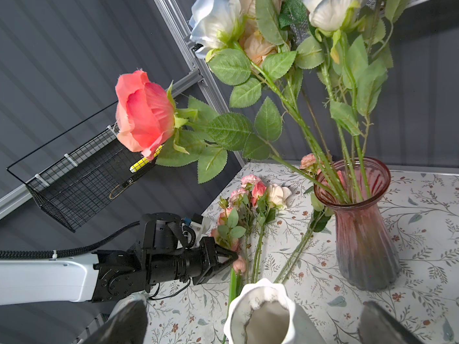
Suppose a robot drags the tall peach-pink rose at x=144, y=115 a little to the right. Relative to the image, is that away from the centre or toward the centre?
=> toward the centre
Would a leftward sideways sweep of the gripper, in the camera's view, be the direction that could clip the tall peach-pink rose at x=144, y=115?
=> yes
